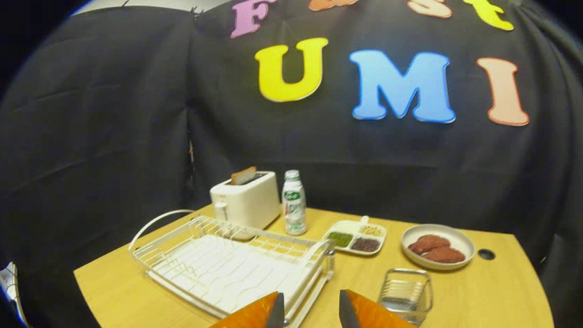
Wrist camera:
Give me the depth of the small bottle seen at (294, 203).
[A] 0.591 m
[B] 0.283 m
A
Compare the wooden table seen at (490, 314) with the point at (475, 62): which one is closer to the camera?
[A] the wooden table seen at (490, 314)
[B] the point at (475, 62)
A
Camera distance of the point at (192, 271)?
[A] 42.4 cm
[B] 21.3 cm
A
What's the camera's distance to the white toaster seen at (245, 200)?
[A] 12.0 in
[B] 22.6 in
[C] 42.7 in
B
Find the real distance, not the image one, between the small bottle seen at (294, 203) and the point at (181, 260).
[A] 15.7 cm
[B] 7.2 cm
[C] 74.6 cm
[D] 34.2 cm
D
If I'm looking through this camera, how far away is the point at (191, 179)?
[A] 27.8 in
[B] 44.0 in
B
